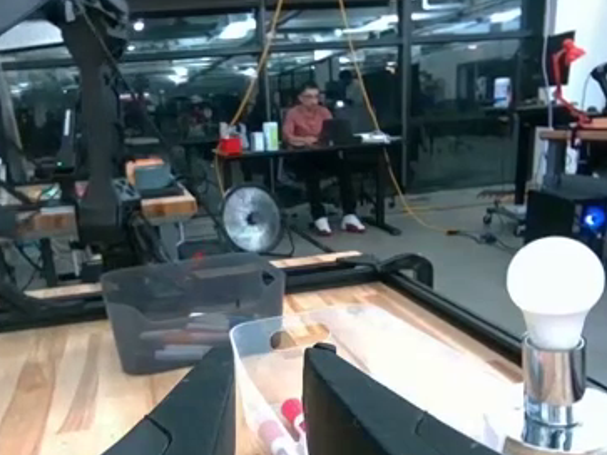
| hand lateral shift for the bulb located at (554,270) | 20.6 centimetres right. |
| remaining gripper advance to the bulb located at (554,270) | 24.2 centimetres. |
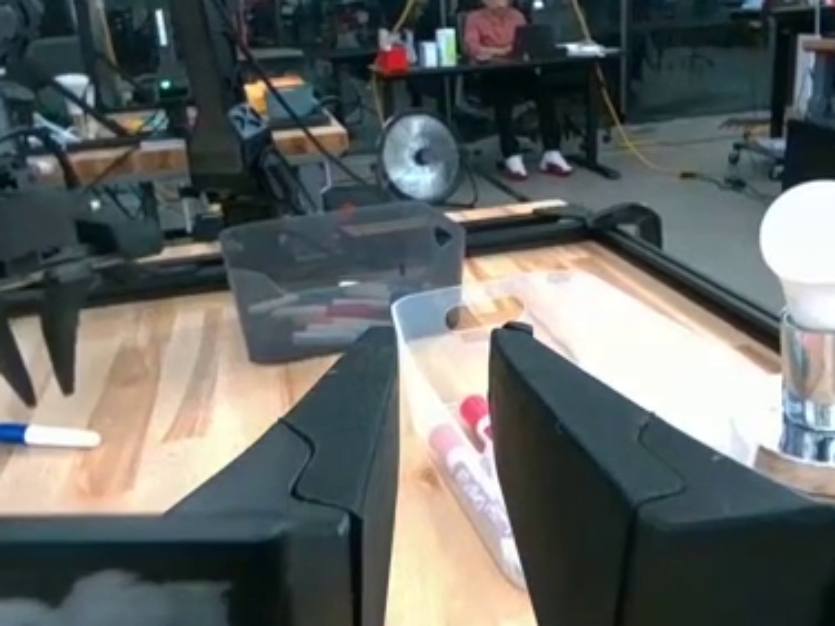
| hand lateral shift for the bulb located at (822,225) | 20.5 centimetres right. |
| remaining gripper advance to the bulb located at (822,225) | 24.2 centimetres. |
